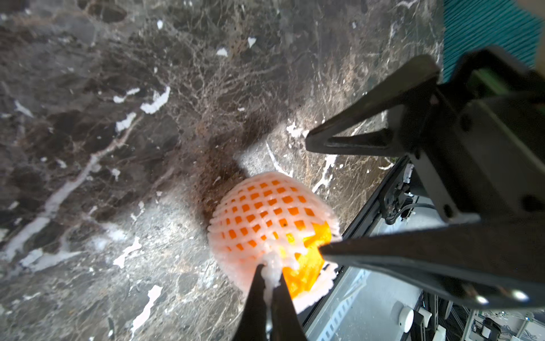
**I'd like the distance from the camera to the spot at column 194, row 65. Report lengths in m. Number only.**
0.132

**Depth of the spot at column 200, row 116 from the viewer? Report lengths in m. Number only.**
0.139

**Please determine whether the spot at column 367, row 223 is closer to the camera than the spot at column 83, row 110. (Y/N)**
N

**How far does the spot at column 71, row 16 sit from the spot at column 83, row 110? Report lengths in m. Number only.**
0.043

